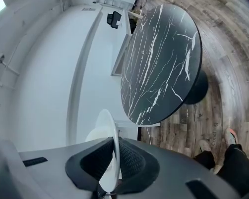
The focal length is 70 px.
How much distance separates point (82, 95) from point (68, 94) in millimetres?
270

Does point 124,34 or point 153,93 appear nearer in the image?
point 153,93

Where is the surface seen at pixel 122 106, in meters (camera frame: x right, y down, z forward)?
(-0.044, 0.148, 1.523)

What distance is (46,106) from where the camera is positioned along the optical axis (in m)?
0.943

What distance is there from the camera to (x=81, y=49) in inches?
51.67

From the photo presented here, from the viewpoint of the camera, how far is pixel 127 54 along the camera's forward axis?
70.1 centimetres

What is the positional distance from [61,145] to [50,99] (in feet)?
2.900

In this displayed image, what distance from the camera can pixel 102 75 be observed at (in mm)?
1492

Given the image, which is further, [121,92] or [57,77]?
[57,77]

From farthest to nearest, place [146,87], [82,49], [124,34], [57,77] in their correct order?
1. [82,49]
2. [57,77]
3. [124,34]
4. [146,87]

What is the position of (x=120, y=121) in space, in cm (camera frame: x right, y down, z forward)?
(-5.6, 32.1, 103.5)

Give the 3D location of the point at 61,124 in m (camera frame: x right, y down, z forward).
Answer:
(-1.094, 0.452, 1.013)

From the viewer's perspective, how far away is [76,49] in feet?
4.197

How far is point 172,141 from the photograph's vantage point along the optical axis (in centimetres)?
84.0

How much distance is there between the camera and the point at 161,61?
277 mm

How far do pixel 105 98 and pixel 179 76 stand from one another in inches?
52.97

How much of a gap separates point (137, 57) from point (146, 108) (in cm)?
35.8

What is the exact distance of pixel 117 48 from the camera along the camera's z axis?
1055 millimetres

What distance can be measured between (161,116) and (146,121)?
0.091 m

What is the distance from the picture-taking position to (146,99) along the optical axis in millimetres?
368

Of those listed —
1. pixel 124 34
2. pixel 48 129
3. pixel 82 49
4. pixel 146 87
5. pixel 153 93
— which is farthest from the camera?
pixel 82 49

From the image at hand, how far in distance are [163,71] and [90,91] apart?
4.444 feet

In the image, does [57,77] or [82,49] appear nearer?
[57,77]
